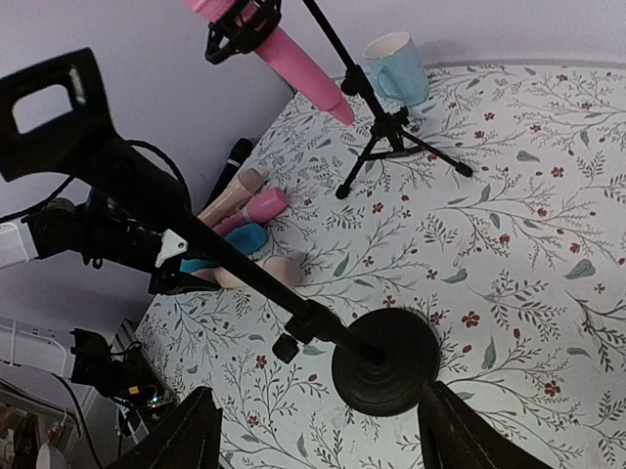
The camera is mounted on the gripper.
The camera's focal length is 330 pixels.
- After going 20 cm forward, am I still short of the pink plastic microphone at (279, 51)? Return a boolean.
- True
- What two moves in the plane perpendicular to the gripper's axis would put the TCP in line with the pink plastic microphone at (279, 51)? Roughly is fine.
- Left by 3 cm and up by 12 cm
